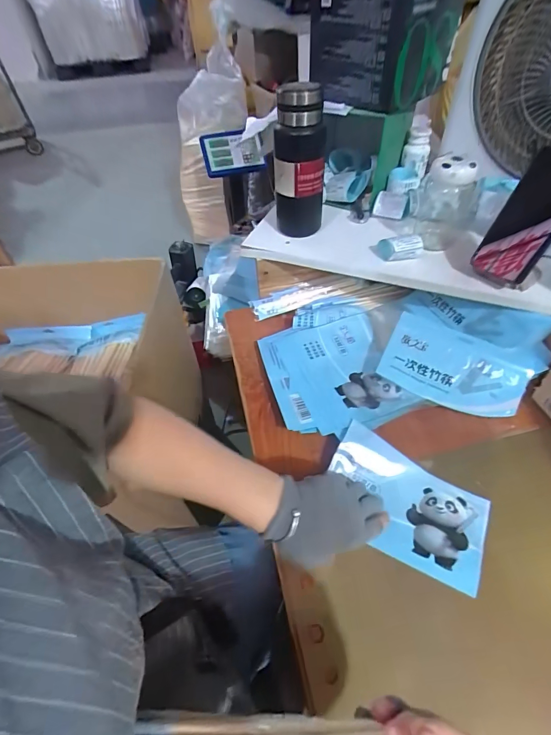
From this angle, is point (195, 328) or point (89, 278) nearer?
point (89, 278)

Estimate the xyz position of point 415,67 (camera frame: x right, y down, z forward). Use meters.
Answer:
(0.207, -0.444, 0.538)

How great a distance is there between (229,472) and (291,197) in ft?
1.534

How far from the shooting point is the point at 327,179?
0.720m

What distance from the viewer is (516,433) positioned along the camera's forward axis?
1.687 ft

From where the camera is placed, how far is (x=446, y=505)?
1.486 ft

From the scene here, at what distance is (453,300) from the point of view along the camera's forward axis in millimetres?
606

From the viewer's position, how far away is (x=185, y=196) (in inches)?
63.13

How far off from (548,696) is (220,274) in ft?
3.428

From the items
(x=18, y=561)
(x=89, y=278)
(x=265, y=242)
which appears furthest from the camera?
(x=89, y=278)

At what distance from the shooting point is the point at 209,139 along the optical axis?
1.355 metres

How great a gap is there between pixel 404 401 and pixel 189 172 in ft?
4.692

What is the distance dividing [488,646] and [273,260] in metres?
0.656

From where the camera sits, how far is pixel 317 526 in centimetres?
36.1

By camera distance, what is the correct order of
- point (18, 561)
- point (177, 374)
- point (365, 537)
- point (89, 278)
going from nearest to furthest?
point (18, 561) < point (365, 537) < point (89, 278) < point (177, 374)

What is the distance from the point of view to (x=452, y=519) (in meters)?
0.443

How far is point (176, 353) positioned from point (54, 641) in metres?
0.861

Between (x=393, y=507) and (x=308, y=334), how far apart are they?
29.6 centimetres

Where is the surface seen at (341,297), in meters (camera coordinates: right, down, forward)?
(0.125, -0.132, 0.684)

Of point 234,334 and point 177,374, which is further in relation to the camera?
point 177,374

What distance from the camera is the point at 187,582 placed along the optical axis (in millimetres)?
415

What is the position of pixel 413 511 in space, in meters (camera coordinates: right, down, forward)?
(0.171, 0.180, 0.452)

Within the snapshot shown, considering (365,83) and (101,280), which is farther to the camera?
(101,280)
